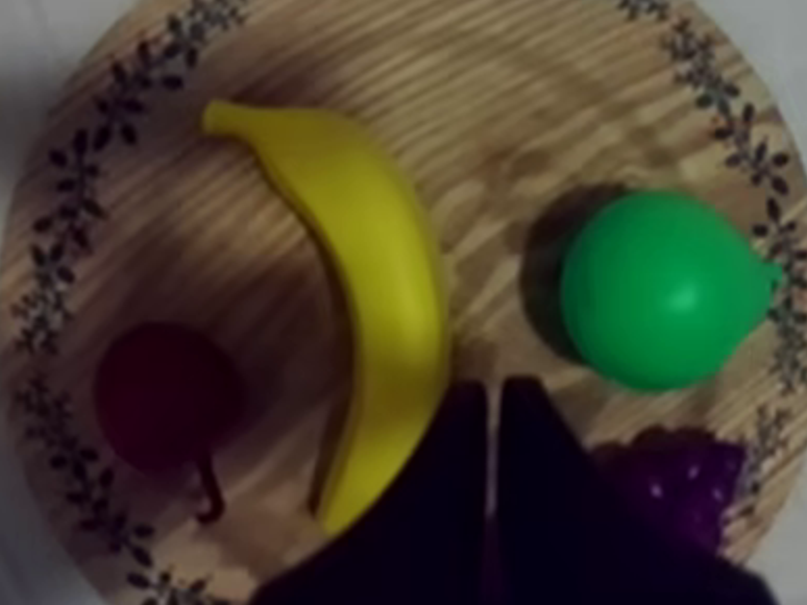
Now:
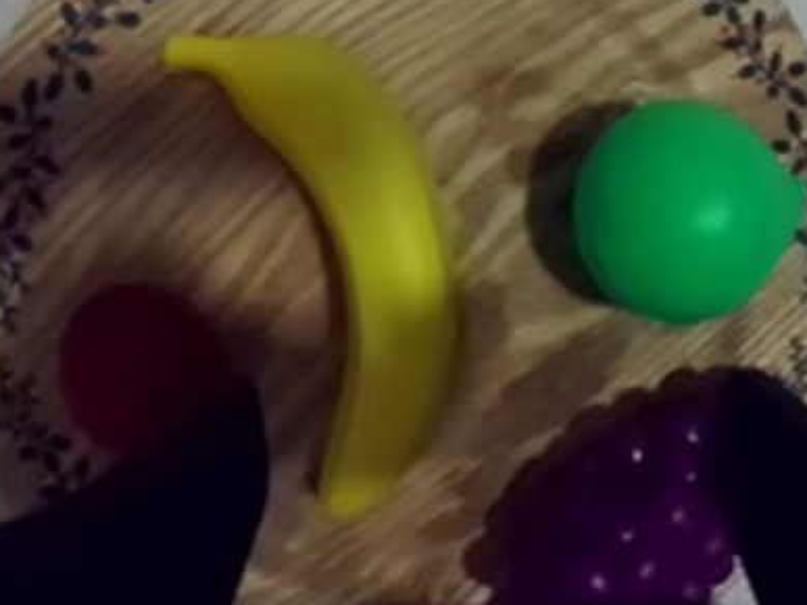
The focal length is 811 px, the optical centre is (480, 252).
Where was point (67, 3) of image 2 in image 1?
[118, 62]
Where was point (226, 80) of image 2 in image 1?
[256, 145]
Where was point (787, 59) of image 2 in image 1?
[771, 150]
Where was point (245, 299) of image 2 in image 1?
[262, 342]
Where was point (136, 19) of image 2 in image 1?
[179, 83]
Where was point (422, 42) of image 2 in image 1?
[436, 120]
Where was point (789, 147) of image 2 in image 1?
[767, 232]
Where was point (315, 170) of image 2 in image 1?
[333, 234]
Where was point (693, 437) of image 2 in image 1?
[656, 491]
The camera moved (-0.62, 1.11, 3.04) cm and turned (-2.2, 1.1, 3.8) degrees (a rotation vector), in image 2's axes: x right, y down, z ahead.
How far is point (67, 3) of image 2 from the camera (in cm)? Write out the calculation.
Same point in image 1: (118, 62)
Lens distortion: too large to triangulate
Depth by eye ≈ 22.5 cm
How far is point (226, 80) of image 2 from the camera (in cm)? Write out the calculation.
Same point in image 1: (256, 145)
Lens distortion: too large to triangulate
Depth by eye ≈ 23.2 cm
